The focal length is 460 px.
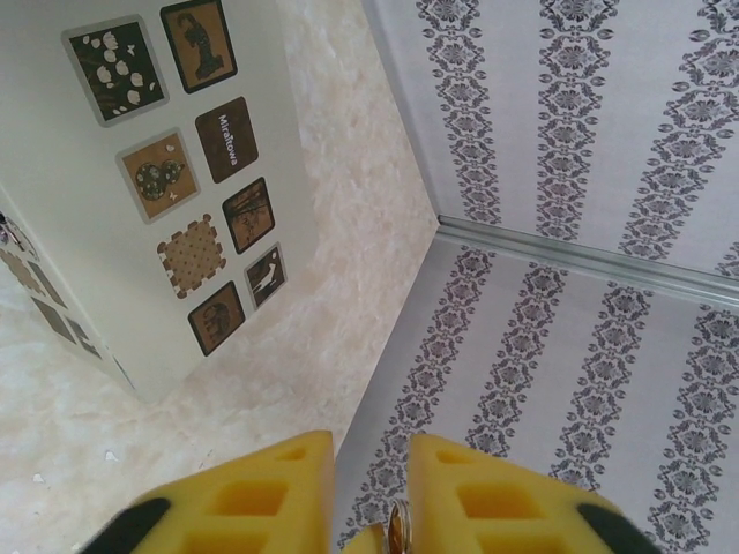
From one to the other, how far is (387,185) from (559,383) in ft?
1.409

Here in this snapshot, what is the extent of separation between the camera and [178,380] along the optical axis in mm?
280

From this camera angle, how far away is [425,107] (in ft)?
2.117

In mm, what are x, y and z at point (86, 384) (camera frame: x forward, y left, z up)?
(319, 195, -74)

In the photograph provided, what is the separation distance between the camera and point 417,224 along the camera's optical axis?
0.764 m

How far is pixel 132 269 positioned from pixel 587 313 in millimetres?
737

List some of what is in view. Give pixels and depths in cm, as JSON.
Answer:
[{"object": "box", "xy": [58, 173], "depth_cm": 18.9}]

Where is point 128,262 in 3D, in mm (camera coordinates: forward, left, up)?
(229, 118, 9)

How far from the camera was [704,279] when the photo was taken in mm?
711

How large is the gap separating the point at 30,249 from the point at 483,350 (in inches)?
28.19

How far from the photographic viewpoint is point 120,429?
1.163ft

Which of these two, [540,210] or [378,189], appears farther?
[540,210]

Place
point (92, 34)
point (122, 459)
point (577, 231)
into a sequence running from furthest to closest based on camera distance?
1. point (577, 231)
2. point (122, 459)
3. point (92, 34)

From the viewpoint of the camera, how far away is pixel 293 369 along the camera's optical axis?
21.82 inches

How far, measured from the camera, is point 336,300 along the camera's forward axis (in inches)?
23.55

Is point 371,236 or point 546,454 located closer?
point 371,236

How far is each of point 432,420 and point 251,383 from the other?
0.401 meters

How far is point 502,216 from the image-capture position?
2.681 feet
